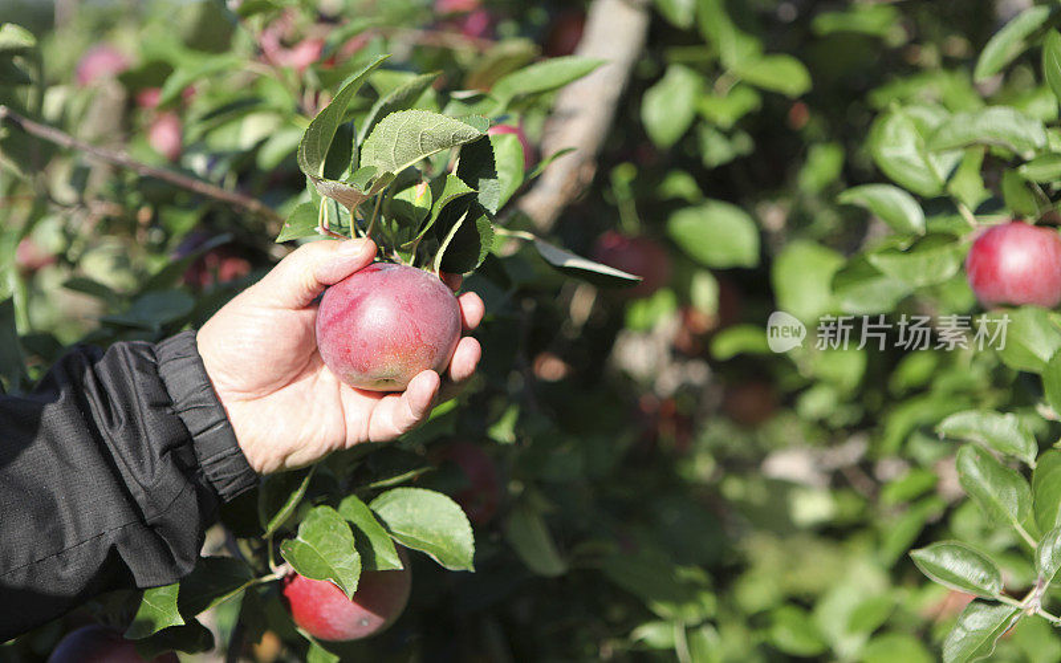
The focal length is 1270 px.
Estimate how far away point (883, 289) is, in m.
0.907
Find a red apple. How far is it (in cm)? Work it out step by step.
Pixel: (387, 326)
Endpoints: (317, 342), (459, 310)
Size in the image = √((459 - 317)² + (342 - 310)²) = 146 px
Real size ≈ 7.5 cm
Depth = focal length × real size / size in the image = 1270 × 7.5 / 146 = 65.2 cm
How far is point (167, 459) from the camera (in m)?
0.678
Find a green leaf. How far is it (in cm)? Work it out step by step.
Pixel: (991, 130)
Endpoints: (933, 133), (1045, 130)
Size in the image = √((1045 - 933)² + (133 - 130)²) = 112 px
Real size ≈ 6.9 cm
Depth = focal length × real size / size in the image = 1270 × 6.9 / 112 = 78.2 cm
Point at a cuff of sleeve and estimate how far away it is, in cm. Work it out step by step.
Pixel: (203, 417)
Endpoints: (169, 338), (238, 495)
Size in the image = √((238 - 169)² + (495 - 338)²) = 171 px
Real size ≈ 9.4 cm
Depth = focal length × real size / size in the image = 1270 × 9.4 / 171 = 69.8 cm
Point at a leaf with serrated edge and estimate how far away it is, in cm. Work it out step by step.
Pixel: (413, 138)
Endpoints: (361, 151), (482, 131)
Size in the image = √((482 - 361)² + (151 - 131)²) = 123 px
Real size ≈ 6.1 cm
Depth = focal length × real size / size in the image = 1270 × 6.1 / 123 = 63.0 cm
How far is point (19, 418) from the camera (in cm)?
66.8
